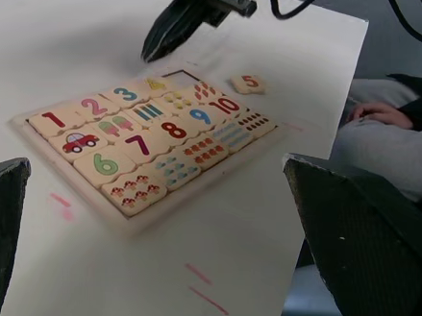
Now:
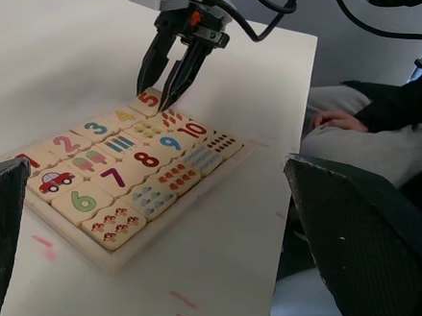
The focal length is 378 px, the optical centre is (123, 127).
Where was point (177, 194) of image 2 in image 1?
[201, 168]
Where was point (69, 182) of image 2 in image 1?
[93, 144]
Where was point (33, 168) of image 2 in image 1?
[57, 128]
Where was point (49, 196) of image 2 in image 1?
[72, 156]
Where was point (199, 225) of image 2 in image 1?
[222, 201]
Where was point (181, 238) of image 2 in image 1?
[201, 212]
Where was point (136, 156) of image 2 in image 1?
[164, 125]
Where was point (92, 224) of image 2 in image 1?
[112, 188]
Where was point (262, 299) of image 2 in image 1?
[280, 282]
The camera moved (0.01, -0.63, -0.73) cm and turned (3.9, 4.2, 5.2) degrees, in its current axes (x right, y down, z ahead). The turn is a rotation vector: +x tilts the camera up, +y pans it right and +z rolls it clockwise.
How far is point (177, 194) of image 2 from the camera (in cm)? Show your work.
In image 1: (201, 168)
Lens distortion: small
With the camera's turn undone = (201, 168) rotated by (-3.9, -4.2, -5.2) degrees = (178, 188)
Disparity in y = 188 − 194 = -6 px, too small to triangulate
Depth by eye ≈ 27.4 cm
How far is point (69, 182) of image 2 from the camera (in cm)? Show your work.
In image 1: (93, 144)
Lens distortion: small
With the camera's turn undone = (93, 144) rotated by (-3.9, -4.2, -5.2) degrees = (68, 174)
Disparity in y = 174 − 182 = -8 px, too small to triangulate
Depth by eye ≈ 26.9 cm
